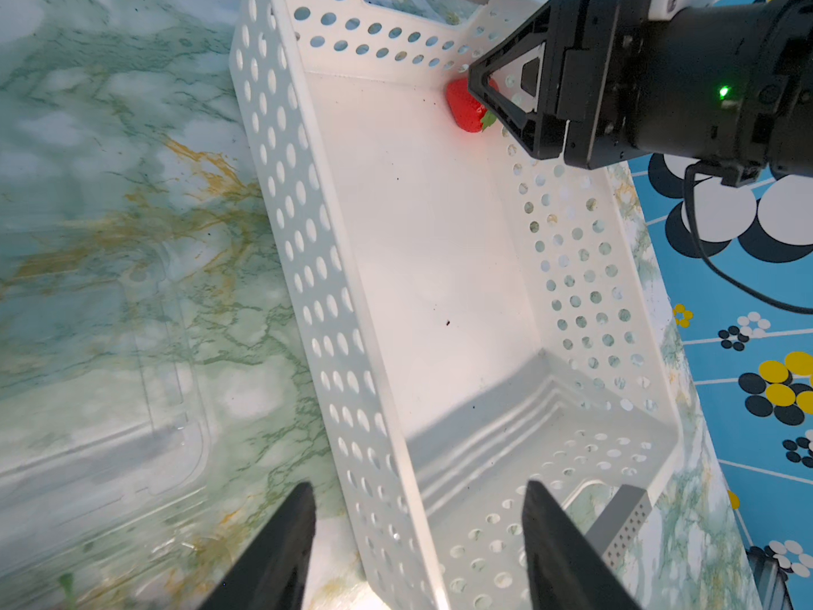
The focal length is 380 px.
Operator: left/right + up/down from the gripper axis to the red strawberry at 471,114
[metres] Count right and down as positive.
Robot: (+0.045, -0.065)
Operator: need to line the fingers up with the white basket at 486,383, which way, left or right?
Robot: right
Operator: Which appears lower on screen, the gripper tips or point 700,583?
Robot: point 700,583
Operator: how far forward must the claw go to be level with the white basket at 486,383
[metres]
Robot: 0.149
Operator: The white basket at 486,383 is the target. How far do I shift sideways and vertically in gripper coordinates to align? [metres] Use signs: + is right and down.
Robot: (+0.053, +0.090)
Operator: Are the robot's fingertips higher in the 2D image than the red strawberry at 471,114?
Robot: no
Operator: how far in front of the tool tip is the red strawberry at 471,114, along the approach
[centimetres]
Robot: 24.8
